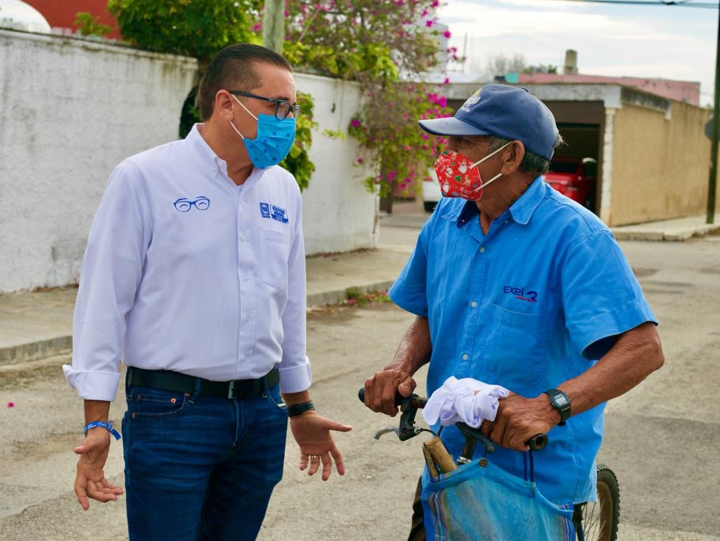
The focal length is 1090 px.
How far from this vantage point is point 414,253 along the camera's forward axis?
336 cm

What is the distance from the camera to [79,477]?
2860 millimetres

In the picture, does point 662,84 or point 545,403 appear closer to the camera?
point 545,403

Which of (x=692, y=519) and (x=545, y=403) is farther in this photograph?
(x=692, y=519)

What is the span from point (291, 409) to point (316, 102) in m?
12.3

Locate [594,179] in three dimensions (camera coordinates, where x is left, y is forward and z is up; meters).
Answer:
(-6.44, 29.80, 2.51)

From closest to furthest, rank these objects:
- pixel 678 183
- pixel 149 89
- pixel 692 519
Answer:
pixel 692 519 → pixel 149 89 → pixel 678 183

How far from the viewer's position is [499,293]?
2842 millimetres

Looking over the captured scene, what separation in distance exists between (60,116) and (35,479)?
637cm

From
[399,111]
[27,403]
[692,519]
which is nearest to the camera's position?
[692,519]

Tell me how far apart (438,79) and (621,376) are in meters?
18.2

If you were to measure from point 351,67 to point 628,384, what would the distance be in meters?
13.6

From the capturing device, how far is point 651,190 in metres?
29.9

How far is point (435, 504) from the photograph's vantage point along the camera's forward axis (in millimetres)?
2608

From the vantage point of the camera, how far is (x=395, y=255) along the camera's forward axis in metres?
16.6

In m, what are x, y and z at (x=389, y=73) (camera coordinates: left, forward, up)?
(-0.44, 15.94, 2.88)

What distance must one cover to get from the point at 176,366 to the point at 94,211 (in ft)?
30.3

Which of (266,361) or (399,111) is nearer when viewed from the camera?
(266,361)

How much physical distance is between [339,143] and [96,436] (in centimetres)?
1337

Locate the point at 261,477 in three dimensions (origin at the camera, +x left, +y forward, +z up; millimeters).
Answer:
(277, 3067, -580)

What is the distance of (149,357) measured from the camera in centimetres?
288

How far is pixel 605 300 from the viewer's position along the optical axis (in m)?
2.70

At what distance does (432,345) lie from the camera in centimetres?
317
